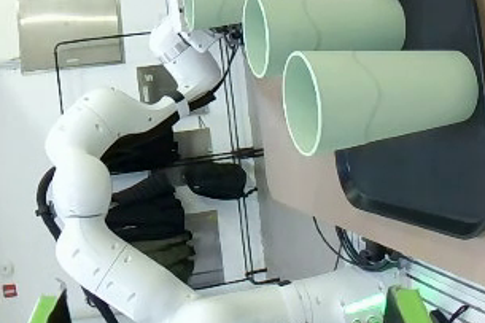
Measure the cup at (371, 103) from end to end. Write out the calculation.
Physical span ≈ 17.2 cm
Edges: (283, 103), (476, 103)
Span in the image = 476 - 283 = 193 px
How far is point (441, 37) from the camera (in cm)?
51.4
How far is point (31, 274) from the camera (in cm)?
413.1
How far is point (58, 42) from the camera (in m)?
4.107
